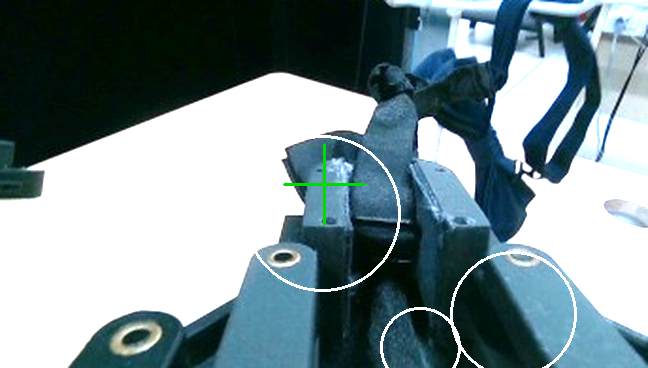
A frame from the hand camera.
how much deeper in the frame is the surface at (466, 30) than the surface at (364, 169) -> Roughly 3291 mm farther from the camera.
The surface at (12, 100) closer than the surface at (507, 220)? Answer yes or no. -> No
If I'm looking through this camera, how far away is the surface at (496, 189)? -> It's 227 mm away.
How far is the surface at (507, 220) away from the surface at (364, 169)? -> Around 158 mm.
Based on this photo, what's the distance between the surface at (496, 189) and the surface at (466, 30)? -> approx 3612 mm
